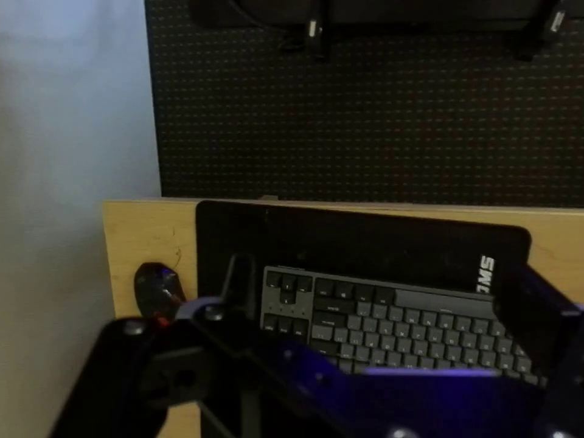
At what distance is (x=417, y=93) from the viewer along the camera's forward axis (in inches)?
46.94

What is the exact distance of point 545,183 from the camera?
46.17 inches

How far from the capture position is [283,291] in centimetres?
55.1

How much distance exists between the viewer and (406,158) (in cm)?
124.2

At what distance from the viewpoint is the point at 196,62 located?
51.96 inches

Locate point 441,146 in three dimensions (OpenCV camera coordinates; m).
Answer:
(0.407, -0.198, 1.211)

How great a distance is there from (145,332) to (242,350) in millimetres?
26

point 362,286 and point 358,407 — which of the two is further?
point 362,286

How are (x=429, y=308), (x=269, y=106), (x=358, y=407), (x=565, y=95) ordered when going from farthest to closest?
(x=269, y=106), (x=565, y=95), (x=429, y=308), (x=358, y=407)

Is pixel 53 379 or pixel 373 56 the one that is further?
pixel 373 56

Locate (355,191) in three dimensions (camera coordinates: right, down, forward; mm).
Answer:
(187, -79, 1305)

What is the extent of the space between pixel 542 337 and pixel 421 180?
1163 mm

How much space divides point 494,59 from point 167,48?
911mm

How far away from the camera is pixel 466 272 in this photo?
51.6cm

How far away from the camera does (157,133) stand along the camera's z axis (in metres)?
1.411

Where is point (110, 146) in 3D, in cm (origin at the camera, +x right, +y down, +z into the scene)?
(-47.4, -18.9, 117.6)

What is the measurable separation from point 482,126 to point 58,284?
1.112 metres

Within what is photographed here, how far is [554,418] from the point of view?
7.3 cm

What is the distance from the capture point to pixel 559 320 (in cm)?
12.4

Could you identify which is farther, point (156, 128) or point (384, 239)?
point (156, 128)

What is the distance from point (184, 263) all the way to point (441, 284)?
13.03 inches

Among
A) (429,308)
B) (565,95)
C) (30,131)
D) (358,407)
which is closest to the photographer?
(358,407)

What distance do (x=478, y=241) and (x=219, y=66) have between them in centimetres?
102.0
